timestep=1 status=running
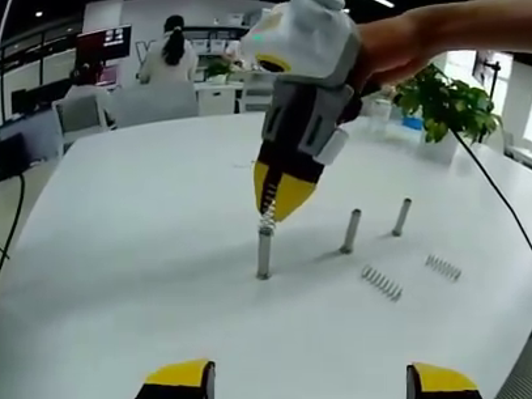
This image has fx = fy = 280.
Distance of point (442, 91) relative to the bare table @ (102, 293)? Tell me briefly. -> That's roughly 95.2 centimeters.
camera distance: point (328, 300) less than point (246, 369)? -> No
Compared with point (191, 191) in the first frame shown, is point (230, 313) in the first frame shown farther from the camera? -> No
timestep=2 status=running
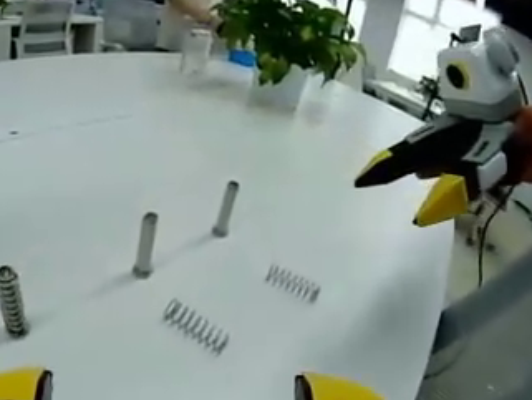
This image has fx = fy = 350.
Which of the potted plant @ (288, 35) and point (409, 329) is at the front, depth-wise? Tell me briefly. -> That's point (409, 329).
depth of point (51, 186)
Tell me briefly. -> Roughly 33.6 centimeters.
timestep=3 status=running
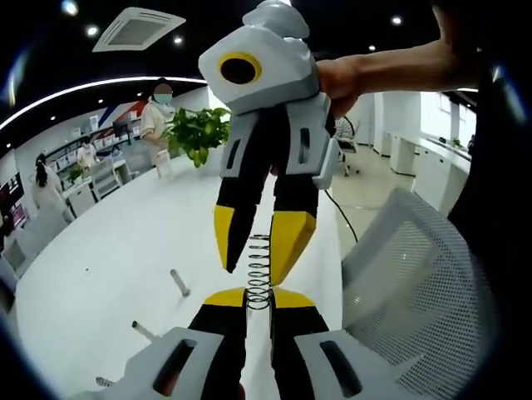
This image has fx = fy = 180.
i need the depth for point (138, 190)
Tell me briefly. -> 75.7 centimeters or so.
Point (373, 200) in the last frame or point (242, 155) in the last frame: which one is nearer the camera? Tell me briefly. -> Point (242, 155) in the last frame, I think.
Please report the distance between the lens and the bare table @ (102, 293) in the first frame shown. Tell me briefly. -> Estimated at 25.5 centimeters.
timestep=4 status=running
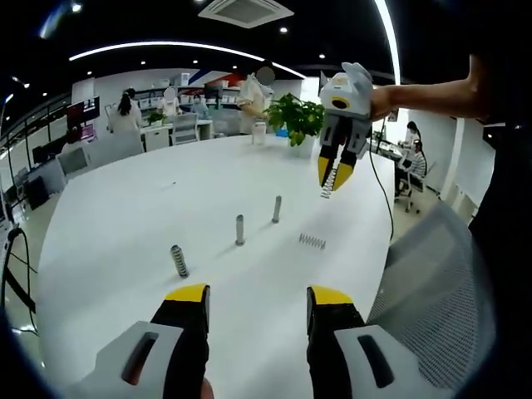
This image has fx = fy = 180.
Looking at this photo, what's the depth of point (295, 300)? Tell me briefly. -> Around 22.0 centimeters.
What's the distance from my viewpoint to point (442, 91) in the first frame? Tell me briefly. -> It's roughly 69.3 centimeters from the lens.
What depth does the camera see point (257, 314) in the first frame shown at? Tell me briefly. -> 24.5 centimeters.
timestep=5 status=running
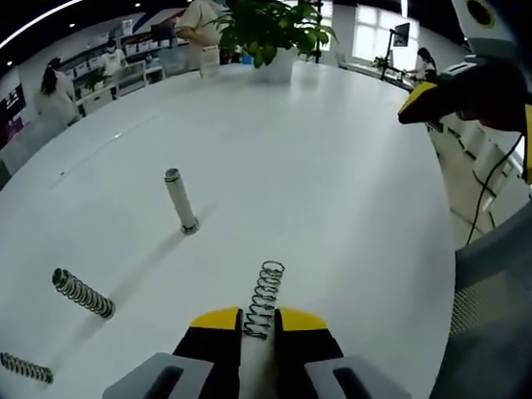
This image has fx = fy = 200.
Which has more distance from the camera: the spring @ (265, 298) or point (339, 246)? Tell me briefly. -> It would be point (339, 246).
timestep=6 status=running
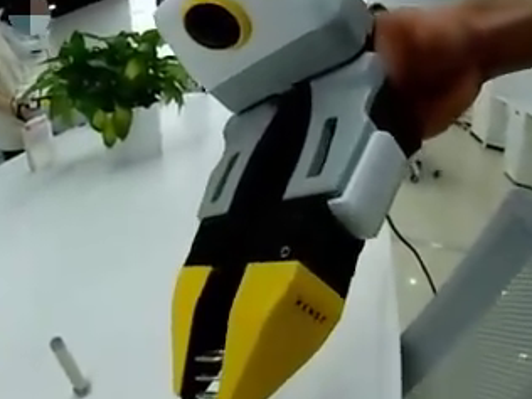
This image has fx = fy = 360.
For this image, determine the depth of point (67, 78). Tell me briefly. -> It's 63.3 centimeters away.
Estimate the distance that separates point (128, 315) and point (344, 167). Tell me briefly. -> Close to 29.0 centimeters.
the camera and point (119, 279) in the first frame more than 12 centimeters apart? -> Yes
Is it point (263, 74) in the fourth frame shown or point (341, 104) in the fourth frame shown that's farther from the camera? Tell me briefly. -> Point (263, 74) in the fourth frame shown is more distant.
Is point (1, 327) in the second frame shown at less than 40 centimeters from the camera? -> Yes
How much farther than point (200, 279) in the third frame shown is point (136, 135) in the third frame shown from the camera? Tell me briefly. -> That's about 360.1 centimeters.
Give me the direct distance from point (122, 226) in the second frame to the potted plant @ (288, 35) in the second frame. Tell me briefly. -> 65.8 centimeters
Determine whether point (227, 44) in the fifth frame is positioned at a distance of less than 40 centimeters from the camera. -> No
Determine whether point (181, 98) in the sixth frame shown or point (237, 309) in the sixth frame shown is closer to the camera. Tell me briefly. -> Closer: point (237, 309) in the sixth frame shown
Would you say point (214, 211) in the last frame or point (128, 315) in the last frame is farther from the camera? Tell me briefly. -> Point (128, 315) in the last frame, I'd say.
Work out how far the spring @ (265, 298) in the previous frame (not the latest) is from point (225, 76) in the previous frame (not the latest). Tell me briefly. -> It's about 84.9 centimeters.
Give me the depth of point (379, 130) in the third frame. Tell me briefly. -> Maybe 364.6 centimeters.
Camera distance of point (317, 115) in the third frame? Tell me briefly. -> The camera is 10.0 centimeters from point (317, 115) in the third frame.
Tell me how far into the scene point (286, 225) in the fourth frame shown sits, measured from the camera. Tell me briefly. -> Somewhere near 37.0 centimeters.
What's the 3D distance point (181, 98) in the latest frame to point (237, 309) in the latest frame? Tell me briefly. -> My estimate is 77.4 centimeters.
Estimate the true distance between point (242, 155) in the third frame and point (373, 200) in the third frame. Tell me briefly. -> Somewhere around 241.0 centimeters.
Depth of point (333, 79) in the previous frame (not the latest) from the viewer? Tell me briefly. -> Maybe 80.7 centimeters.
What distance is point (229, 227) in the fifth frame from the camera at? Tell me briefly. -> Looks like 16.8 centimeters.
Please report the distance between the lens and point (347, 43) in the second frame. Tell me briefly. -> It's about 82.4 centimeters away.
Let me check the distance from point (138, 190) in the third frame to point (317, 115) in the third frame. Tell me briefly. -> It's about 95.0 centimeters.
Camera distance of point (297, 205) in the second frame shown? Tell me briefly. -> Approximately 46.9 centimeters.
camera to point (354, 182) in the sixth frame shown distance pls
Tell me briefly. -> Close to 10.0 centimeters.
